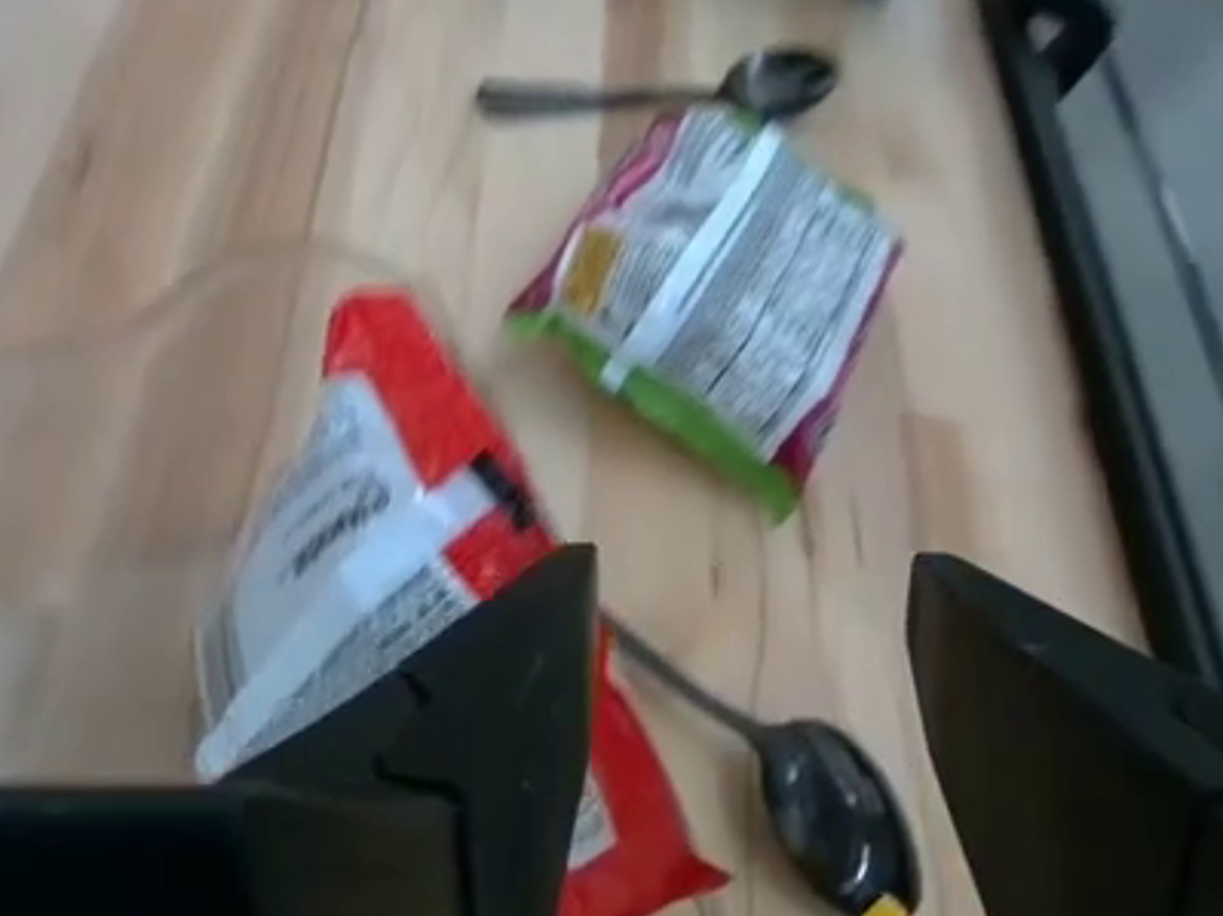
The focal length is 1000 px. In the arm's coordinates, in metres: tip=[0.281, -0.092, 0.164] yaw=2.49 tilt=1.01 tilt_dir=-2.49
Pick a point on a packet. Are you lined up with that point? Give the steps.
Packet: pixel (703, 295)
Going straight down, the gripper lands at: (423, 869)
Gap right in the picture ≈ 0.054 m
Gap up in the picture ≈ 0.163 m
Picture right, in the arm's axes = (cos(yaw), sin(yaw)) = (cos(2.49), sin(2.49)) = (-0.795, 0.606)
Picture up, in the arm's axes = (-sin(yaw), cos(yaw)) = (-0.606, -0.795)
Move = gap right · picture right + gap up · picture up = 0.054 · (-0.795, 0.606) + 0.163 · (-0.606, -0.795) = (-0.142, -0.097) m
Goal = tip + move = (0.281, -0.092) + (-0.142, -0.097) = (0.139, -0.189) m
Length of the move = √((-0.142)² + (-0.097)²) = 0.172 m
Lined up (within 0.02 m)? 0.172 ≥ 0.02, so no
